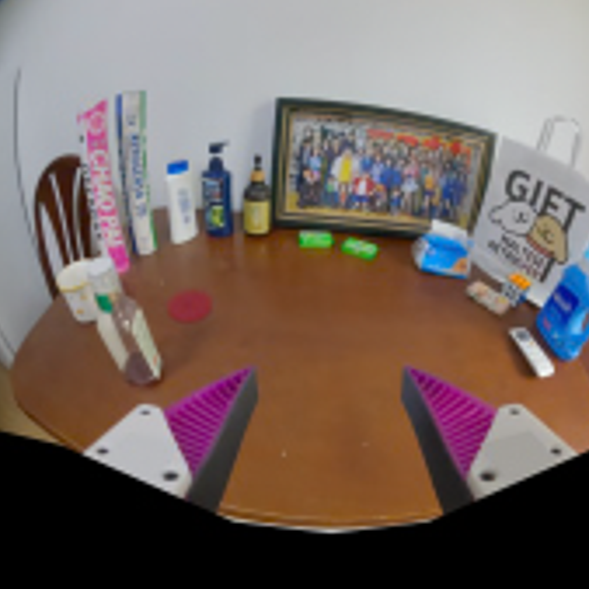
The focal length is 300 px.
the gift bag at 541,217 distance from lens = 49.2 cm
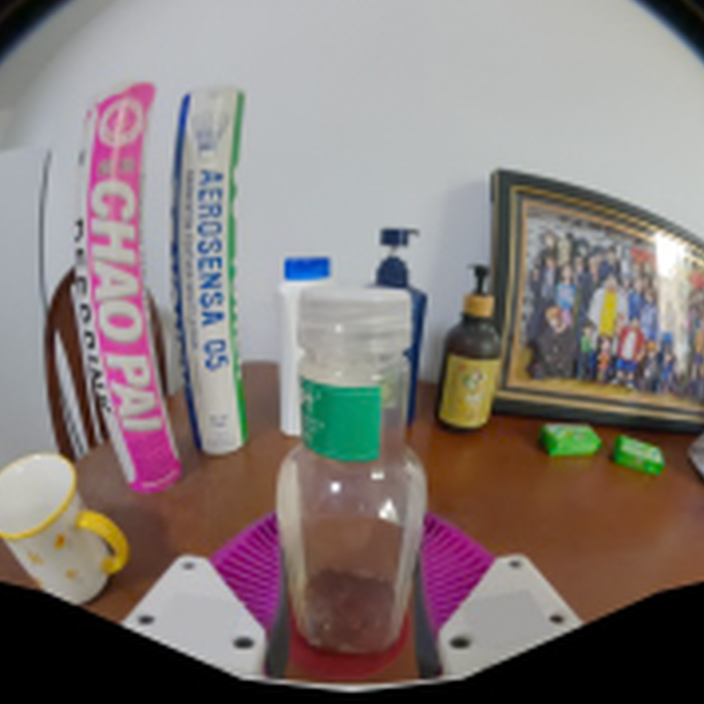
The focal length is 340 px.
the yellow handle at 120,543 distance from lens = 15.8 cm
